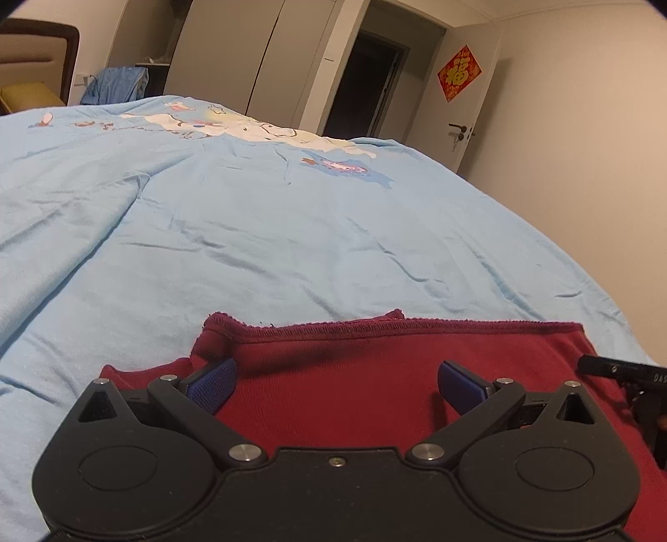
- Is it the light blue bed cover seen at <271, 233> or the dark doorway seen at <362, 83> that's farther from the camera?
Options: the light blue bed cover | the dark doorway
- the dark doorway
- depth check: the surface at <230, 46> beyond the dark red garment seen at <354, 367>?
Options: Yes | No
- Yes
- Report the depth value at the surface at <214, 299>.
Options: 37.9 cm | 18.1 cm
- 18.1 cm
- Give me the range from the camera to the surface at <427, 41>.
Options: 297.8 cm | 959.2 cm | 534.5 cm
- 297.8 cm
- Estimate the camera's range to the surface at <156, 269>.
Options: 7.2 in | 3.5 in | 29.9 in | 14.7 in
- 7.2 in
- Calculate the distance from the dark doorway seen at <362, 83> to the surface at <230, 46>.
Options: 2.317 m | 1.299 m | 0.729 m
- 2.317 m
